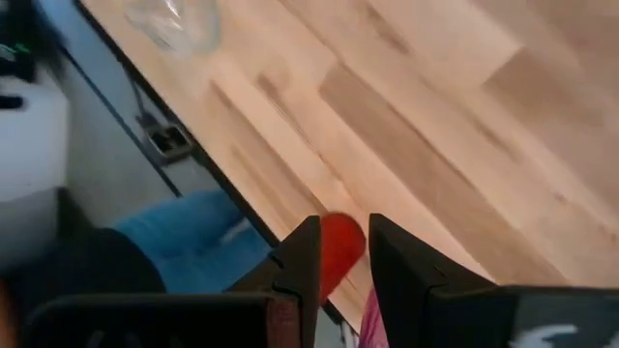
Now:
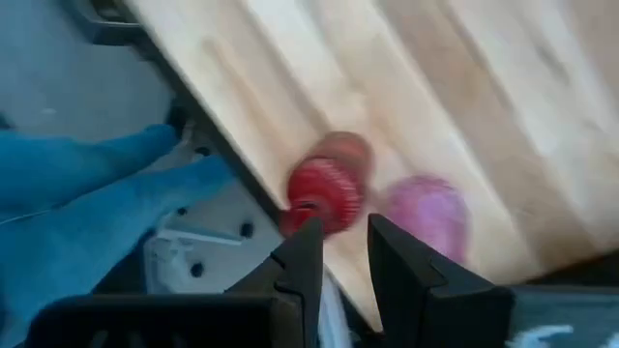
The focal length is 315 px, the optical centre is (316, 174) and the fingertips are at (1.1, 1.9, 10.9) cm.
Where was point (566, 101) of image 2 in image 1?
[522, 178]
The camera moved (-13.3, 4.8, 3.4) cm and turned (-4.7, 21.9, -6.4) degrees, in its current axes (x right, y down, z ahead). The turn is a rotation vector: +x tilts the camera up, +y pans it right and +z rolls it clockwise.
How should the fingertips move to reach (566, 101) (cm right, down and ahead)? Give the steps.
Match in image 1: (522, 178)
Lens distortion: small
With the camera's turn undone = (522, 178) rotated by (4.7, -21.9, 6.4) degrees = (379, 167)
Disparity in x = 379 − 566 = -187 px
Pixels from centre = 379 − 316 = 63 px
Depth = (focal length × move right − pixels from centre × move ahead) / disparity = (315 × (-13.3) − 63 × 3.4) / (-187) = (-4189.5 − 214.2) / (-187) = -4403.7 / (-187) = 23.5 cm
Right of the camera ≈ 18.9 cm
Down from the camera ≈ -5.5 cm
From the fingertips = (right, down, depth) − fingertips = (18.9, -5.5, 23.5) − (1.1, 1.9, 10.9) = (17.8, -7.4, 12.6) cm
Between the fingers? no
